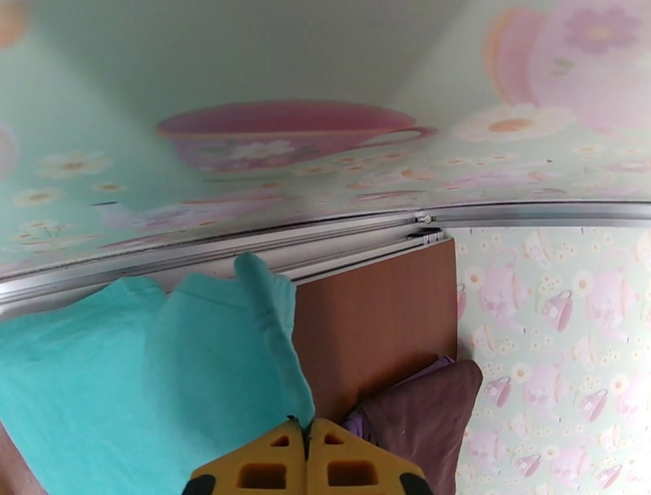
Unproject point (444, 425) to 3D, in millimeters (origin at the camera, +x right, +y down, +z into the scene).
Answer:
(201, 252, 440)

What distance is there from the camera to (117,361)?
0.221m

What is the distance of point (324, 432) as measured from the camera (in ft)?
0.244

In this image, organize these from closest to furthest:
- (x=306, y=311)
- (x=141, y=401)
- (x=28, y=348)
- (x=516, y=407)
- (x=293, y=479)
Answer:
(x=293, y=479)
(x=28, y=348)
(x=141, y=401)
(x=306, y=311)
(x=516, y=407)

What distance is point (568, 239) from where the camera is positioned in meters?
0.395

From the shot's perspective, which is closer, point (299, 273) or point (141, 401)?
point (141, 401)

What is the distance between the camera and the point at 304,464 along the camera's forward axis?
0.064 meters

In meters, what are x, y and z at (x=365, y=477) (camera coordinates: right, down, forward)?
(0.012, 0.049, 0.064)

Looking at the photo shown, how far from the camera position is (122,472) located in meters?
0.213

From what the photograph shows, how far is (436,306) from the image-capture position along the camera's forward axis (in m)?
0.509

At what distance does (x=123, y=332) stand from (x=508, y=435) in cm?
64.8

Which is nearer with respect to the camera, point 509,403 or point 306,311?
point 306,311

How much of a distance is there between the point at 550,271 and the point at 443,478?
0.387m

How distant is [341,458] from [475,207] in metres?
0.494

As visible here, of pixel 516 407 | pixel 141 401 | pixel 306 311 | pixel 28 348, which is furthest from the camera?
pixel 516 407

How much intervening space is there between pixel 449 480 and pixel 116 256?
0.623 m

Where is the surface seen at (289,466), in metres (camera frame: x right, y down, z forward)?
(-0.005, 0.044, 0.062)

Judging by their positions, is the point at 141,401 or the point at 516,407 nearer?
the point at 141,401

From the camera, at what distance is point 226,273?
0.330 metres

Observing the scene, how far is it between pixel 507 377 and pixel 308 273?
0.424 meters

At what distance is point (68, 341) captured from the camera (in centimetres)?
19.7

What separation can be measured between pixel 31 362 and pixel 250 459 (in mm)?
222

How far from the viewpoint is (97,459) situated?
0.199 m
